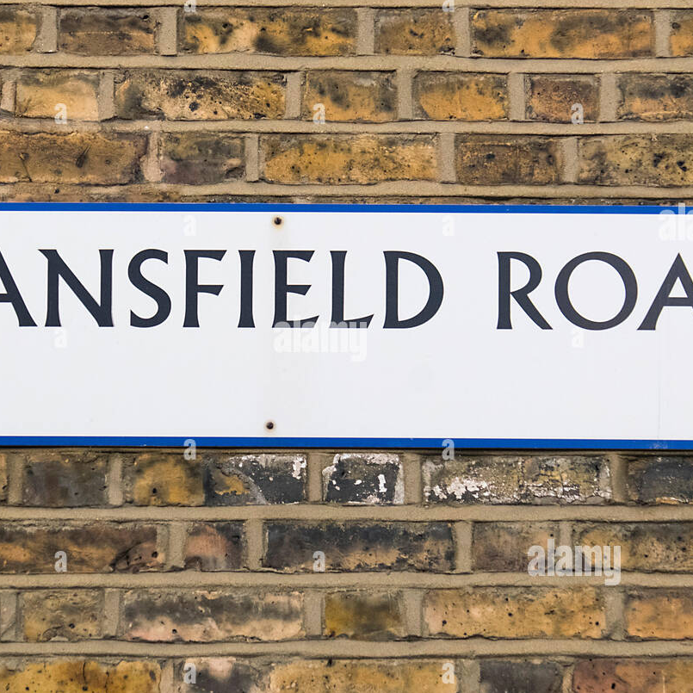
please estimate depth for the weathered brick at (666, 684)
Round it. Approx. 119 cm.
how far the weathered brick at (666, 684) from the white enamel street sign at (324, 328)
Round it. Approx. 58 cm.
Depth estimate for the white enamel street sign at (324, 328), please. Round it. Approx. 119 cm.
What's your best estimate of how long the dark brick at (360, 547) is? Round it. Approx. 22 cm.
